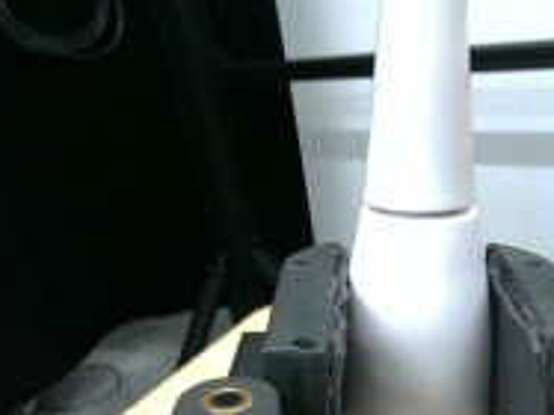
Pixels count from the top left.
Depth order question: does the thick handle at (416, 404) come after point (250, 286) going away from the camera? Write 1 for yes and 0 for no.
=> 0
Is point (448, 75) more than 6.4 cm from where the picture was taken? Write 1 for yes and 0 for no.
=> 1
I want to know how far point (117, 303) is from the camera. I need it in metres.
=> Somewhere near 1.559 m.
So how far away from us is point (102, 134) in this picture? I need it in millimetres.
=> The depth is 1466 mm.
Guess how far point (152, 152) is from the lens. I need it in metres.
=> Looks like 1.577 m.
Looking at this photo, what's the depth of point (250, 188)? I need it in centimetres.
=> The depth is 148.5 cm.
